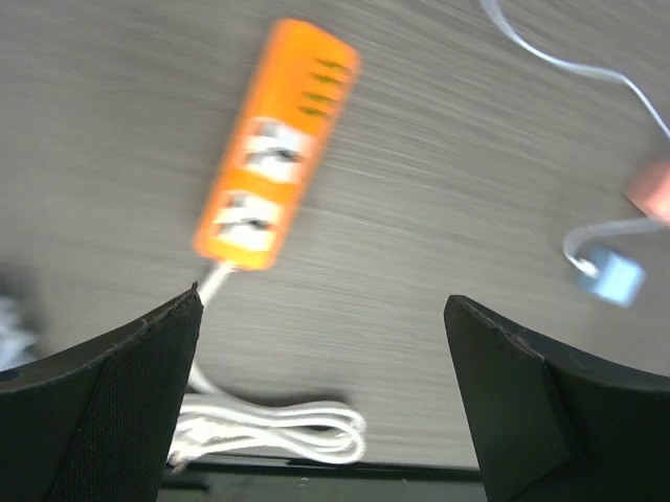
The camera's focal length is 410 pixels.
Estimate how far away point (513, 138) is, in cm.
33.8
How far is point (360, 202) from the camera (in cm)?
32.0
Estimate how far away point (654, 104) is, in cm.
36.2
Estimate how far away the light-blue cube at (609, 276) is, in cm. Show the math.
True size ≈ 4.4 cm
Opposite edges: (600, 298), (620, 255)
Size in the image = √((620 - 600)² + (298 - 255)²) = 47 px
Depth = focal length × true size / size in the image = 410 × 4.4 / 47 = 38.4 cm
